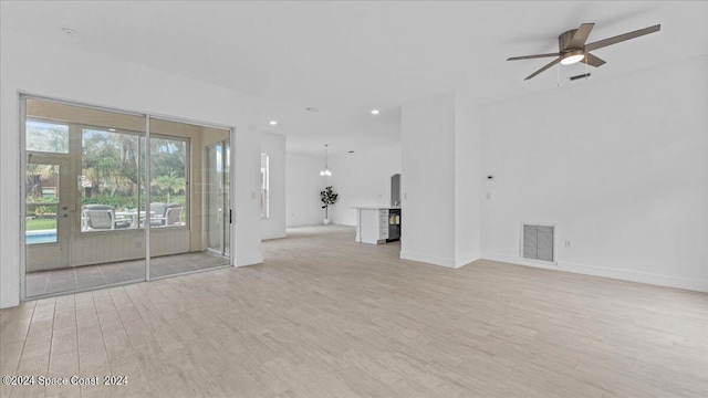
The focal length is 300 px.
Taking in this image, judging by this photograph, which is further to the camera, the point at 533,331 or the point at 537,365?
the point at 533,331

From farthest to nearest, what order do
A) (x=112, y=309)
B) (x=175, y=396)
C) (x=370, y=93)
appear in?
(x=370, y=93) → (x=112, y=309) → (x=175, y=396)

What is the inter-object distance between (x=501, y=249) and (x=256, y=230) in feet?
14.5

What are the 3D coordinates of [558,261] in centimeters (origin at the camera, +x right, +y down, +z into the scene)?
(331, 101, 483)

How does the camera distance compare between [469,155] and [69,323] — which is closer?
[69,323]

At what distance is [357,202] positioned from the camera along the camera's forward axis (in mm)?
12062

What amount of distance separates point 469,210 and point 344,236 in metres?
4.42

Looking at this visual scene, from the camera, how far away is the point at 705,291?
371 centimetres

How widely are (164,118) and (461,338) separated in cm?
467

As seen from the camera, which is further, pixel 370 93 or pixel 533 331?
pixel 370 93

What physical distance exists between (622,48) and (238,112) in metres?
5.34

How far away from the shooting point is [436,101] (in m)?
5.14

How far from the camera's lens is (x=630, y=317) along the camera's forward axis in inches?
116

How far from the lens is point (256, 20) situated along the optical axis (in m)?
3.00

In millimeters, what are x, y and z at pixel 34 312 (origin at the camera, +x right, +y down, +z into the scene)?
(-3263, 1159, 3047)

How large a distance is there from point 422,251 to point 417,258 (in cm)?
15

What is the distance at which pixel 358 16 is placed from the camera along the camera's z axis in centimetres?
293

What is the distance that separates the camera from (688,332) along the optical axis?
2.63 m

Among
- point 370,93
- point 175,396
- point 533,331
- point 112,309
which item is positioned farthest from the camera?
point 370,93

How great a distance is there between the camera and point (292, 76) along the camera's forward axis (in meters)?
4.39

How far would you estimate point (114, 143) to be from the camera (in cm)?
438

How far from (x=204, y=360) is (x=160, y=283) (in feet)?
8.10

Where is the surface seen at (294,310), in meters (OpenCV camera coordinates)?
(-0.62, 1.16, 3.12)
